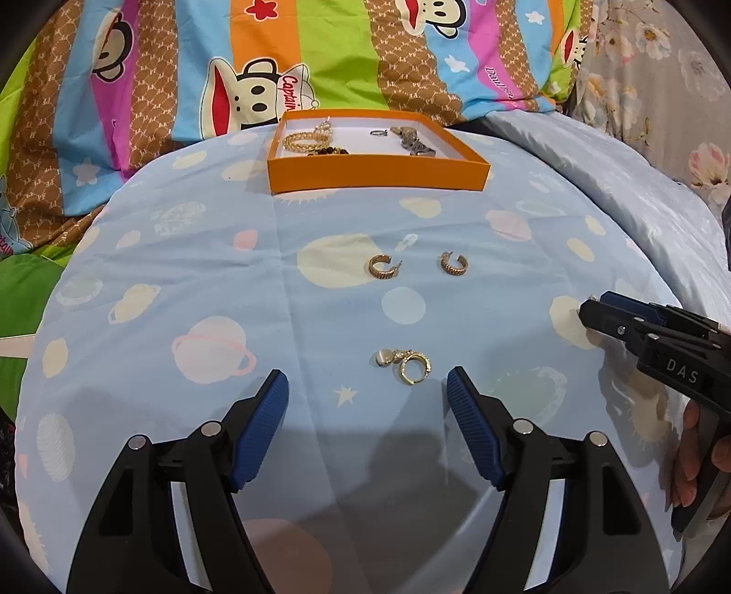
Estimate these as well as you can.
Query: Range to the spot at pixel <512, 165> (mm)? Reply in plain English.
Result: The spot at pixel <512, 165> lies at roughly 327mm from the camera.
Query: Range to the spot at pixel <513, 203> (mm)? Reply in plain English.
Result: The spot at pixel <513, 203> lies at roughly 247mm from the camera.
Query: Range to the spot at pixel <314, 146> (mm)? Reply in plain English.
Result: The spot at pixel <314, 146> lies at roughly 284mm from the camera.
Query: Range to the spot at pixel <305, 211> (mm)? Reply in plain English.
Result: The spot at pixel <305, 211> lies at roughly 208mm from the camera.
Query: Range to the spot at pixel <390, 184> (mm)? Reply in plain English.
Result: The spot at pixel <390, 184> lies at roughly 237mm from the camera.
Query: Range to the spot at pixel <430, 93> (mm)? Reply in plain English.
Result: The spot at pixel <430, 93> lies at roughly 425mm from the camera.
